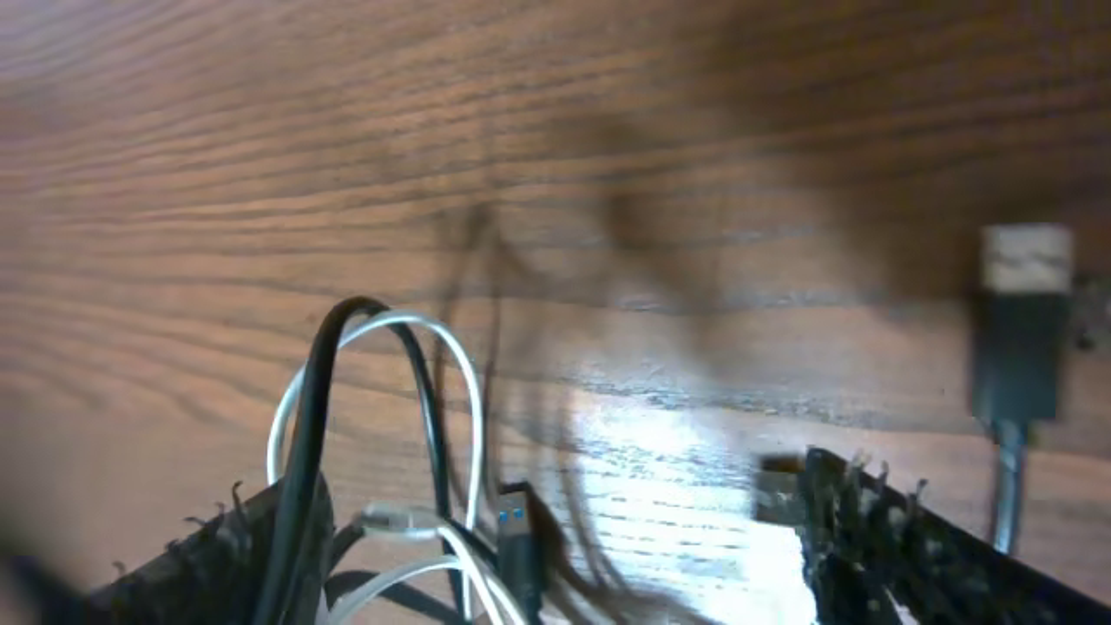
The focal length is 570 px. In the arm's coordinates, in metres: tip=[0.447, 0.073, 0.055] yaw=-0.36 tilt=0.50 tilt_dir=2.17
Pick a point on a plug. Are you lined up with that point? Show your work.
Plug: pixel (1023, 339)
Spot straight below the gripper: (648, 404)
Gap right in the picture ≈ 0.080 m
Gap up in the picture ≈ 0.026 m
Picture right, in the arm's axes = (cos(yaw), sin(yaw)) = (cos(-0.36), sin(-0.36)) = (0.936, -0.352)
Picture up, in the arm's axes = (-sin(yaw), cos(yaw)) = (0.352, 0.936)
Move = gap right × picture right + gap up × picture up = 0.080 × (0.936, -0.352) + 0.026 × (0.352, 0.936) = (0.084, -0.004) m
Target = tip + move = (0.447, 0.073) + (0.084, -0.004) = (0.531, 0.069) m
Length of the move = √(0.084² + (-0.004)²) = 0.084 m
Lined up (within 0.02 m)? 0.084 ≥ 0.02, so no
